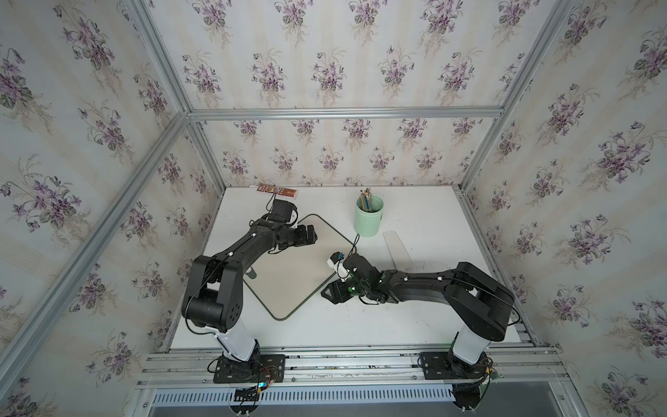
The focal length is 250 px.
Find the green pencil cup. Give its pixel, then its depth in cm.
(367, 223), 101.6 cm
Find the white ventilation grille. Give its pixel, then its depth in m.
(157, 397), 0.703 m
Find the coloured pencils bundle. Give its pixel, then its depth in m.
(365, 196), 0.954 m
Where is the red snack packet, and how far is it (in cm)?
(262, 188), 120.5 cm
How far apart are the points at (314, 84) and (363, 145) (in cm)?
32.9
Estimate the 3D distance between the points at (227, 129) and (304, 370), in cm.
93.1
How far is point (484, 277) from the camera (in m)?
0.500
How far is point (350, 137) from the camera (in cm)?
109.1
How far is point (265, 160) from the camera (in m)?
1.167
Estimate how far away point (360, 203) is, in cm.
98.5
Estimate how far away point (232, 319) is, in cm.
47.9
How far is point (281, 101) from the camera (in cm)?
96.7
